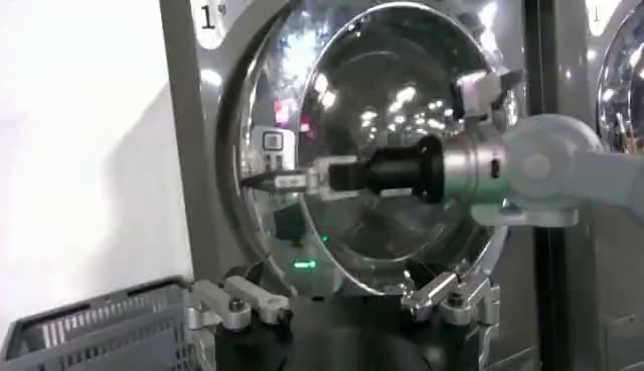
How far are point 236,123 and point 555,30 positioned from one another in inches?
25.15

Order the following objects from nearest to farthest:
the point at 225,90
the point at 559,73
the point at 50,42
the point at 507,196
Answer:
the point at 507,196 < the point at 225,90 < the point at 559,73 < the point at 50,42

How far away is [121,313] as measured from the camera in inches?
40.69

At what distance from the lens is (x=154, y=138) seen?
1.156 meters

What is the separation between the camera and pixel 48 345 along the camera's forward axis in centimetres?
93.4

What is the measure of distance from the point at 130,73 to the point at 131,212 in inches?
18.60

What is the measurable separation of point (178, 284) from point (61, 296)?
338 mm

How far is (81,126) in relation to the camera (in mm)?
1061

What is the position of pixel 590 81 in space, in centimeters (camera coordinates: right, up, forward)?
(54.8, 21.1, 66.7)

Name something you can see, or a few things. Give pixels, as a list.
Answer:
- door [404,131]

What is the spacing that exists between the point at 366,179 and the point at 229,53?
29.6 centimetres

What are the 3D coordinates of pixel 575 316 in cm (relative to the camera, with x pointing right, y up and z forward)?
(53.8, -27.4, 69.5)

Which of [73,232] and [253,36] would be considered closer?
[253,36]

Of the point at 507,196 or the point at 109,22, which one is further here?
the point at 109,22

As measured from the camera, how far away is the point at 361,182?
1.015 ft

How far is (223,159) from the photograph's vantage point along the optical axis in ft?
1.617

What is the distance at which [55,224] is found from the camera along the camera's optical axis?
1029mm

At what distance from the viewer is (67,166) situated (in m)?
1.046
